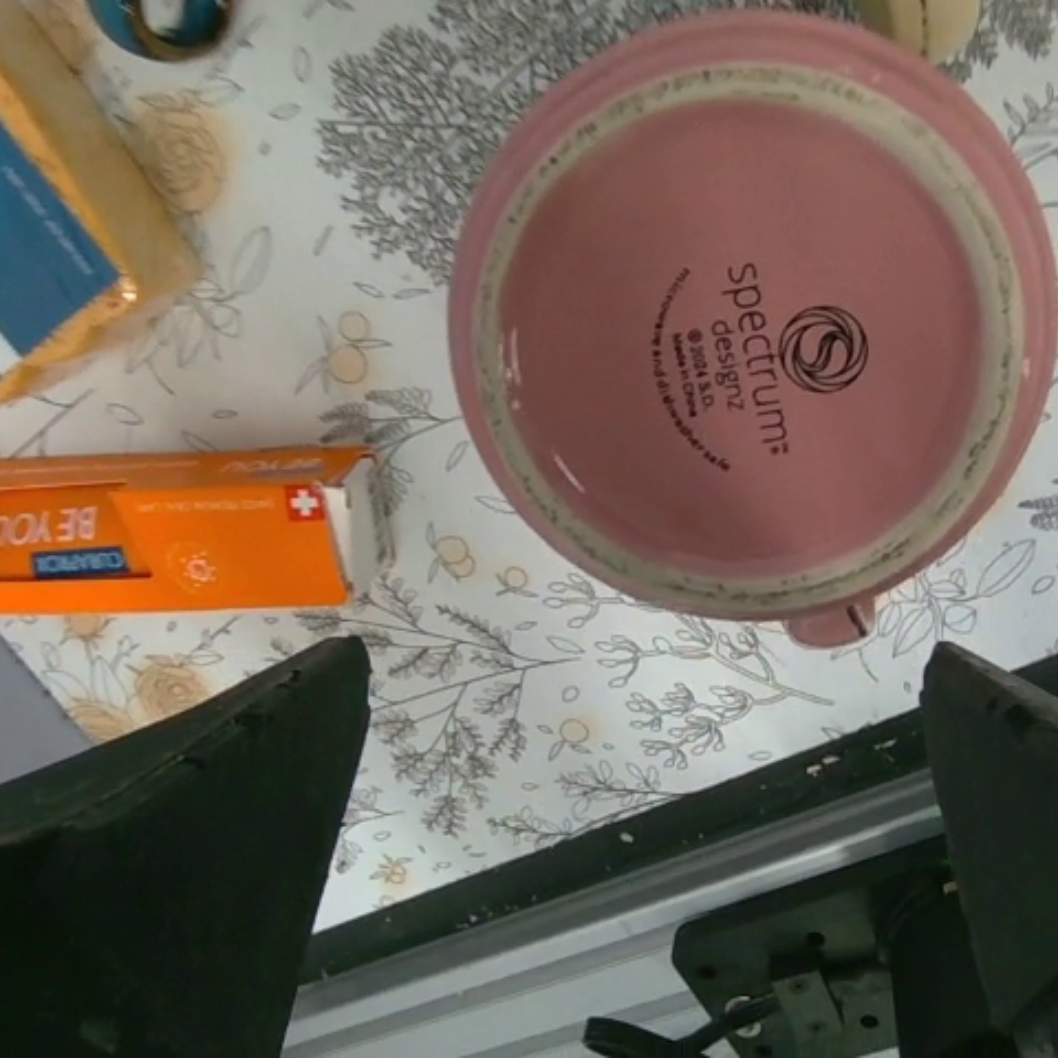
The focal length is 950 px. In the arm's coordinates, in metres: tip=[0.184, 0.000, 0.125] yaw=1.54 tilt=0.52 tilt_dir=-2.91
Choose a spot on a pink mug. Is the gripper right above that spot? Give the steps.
Pink mug: pixel (754, 303)
Where the gripper would land: (709, 453)
Error right in the image: about 0.016 m
Error up in the image: about 0.056 m
Image right, in the arm's axes = (cos(yaw), sin(yaw)) = (cos(1.54), sin(1.54)) = (0.031, 1.000)
Image up, in the arm's axes = (-sin(yaw), cos(yaw)) = (-1.000, 0.031)
Move = error right * image right + error up * image up = 0.016 * (0.031, 1.000) + 0.056 * (-1.000, 0.031) = (-0.056, 0.018) m
Target = tip + move = (0.184, 0.000) + (-0.056, 0.018) = (0.128, 0.018) m
Length of the move = sqrt((-0.056)^2 + 0.018^2) = 0.059 m
Lined up (within 0.02 m)? 0.059 >= 0.02, so no
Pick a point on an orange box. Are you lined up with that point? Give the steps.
Orange box: pixel (223, 530)
Where the gripper would land: (709, 453)
Error right in the image: about -0.125 m
Error up in the image: about -0.017 m
Image right, in the arm's axes = (cos(yaw), sin(yaw)) = (cos(1.54), sin(1.54)) = (0.031, 1.000)
Image up, in the arm's axes = (-sin(yaw), cos(yaw)) = (-1.000, 0.031)
Move = error right * image right + error up * image up = -0.125 * (0.031, 1.000) + (-0.017) * (-1.000, 0.031) = (0.013, -0.126) m
Target = tip + move = (0.184, 0.000) + (0.013, -0.126) = (0.197, -0.126) m
Length of the move = sqrt(0.013^2 + (-0.126)^2) = 0.127 m
Lined up (within 0.02 m)? 0.127 >= 0.02, so no
